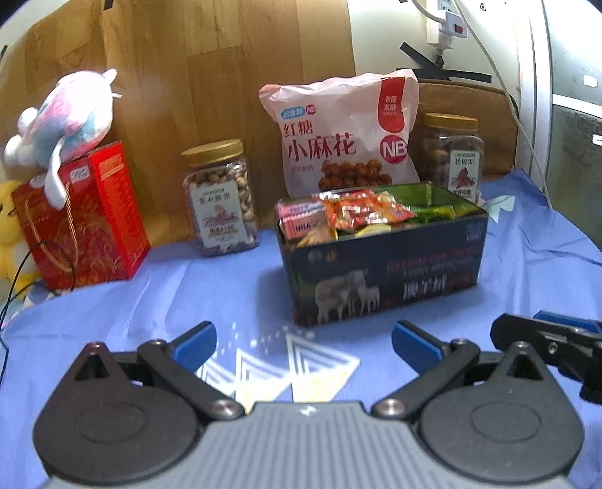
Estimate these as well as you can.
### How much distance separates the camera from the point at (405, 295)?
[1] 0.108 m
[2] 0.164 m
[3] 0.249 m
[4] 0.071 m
[3]

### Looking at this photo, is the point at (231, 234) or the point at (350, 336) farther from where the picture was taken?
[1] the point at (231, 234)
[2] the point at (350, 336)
[1]

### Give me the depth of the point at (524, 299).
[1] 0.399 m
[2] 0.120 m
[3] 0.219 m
[3]

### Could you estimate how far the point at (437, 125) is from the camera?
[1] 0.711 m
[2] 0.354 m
[2]

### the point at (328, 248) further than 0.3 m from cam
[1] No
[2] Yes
[1]

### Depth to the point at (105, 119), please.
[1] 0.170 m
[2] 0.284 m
[2]

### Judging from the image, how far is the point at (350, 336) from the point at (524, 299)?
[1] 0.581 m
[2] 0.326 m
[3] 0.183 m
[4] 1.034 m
[3]

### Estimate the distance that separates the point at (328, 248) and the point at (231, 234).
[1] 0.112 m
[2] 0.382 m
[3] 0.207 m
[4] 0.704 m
[3]

